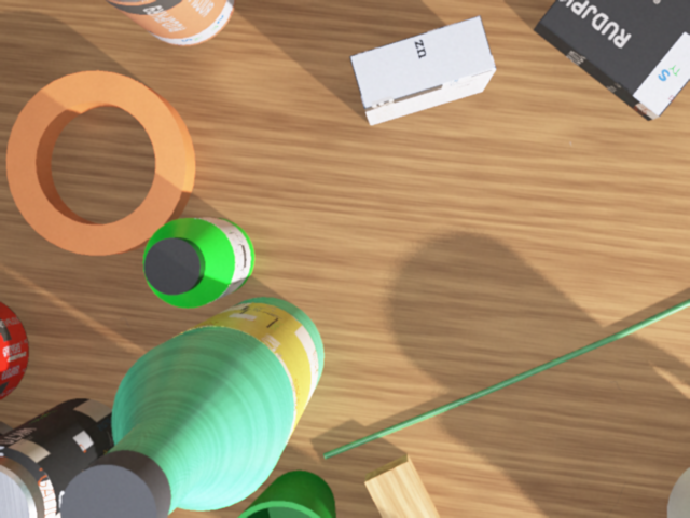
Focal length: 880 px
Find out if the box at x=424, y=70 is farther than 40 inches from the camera no
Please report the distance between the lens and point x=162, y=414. 12.9 inches
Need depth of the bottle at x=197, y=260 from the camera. 18.0 inches
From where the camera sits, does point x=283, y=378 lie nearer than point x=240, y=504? yes
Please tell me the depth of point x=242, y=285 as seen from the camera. 22.0 inches
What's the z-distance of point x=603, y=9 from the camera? 20.3 inches
